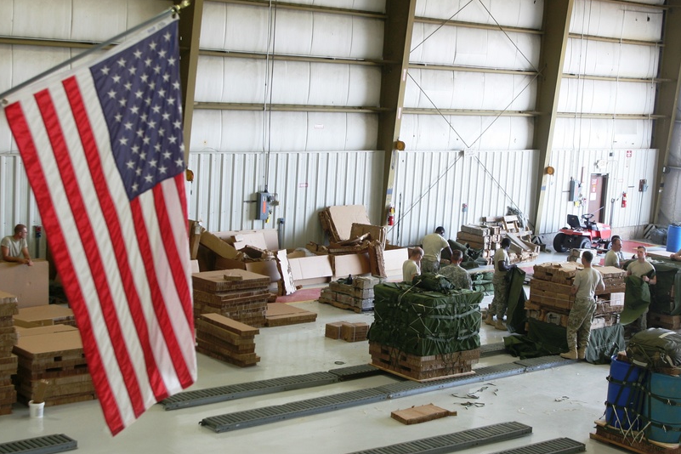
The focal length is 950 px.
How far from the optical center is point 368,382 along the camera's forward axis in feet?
45.0

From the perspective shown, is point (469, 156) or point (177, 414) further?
point (469, 156)

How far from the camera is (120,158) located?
6077 millimetres

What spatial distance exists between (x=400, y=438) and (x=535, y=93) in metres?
16.8

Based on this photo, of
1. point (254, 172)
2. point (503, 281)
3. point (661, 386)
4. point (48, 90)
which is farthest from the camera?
point (254, 172)

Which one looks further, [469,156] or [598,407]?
[469,156]

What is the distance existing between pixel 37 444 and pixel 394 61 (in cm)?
1407

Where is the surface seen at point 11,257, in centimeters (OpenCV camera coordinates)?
(-548, 50, 1603)

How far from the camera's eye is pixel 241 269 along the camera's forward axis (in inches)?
673

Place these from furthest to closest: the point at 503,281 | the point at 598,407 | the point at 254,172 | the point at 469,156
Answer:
the point at 469,156
the point at 254,172
the point at 503,281
the point at 598,407

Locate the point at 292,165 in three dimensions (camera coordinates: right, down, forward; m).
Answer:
(-1.04, -1.35, 20.98)

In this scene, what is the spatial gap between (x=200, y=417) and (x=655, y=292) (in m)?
8.63

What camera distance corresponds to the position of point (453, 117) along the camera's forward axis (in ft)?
80.2

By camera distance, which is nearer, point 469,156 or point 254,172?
point 254,172

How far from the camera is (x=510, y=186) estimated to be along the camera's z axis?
2611 centimetres

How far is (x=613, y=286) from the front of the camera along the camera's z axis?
1606cm

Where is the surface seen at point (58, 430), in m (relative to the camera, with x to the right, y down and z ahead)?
(-3.25, 2.35, 11.08)

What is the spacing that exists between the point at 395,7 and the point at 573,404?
1179 centimetres

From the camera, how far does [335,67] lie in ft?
70.9

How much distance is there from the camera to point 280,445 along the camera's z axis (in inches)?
433

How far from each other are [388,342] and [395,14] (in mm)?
10472

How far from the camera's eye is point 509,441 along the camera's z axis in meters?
11.6

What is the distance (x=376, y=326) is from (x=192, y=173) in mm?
6493
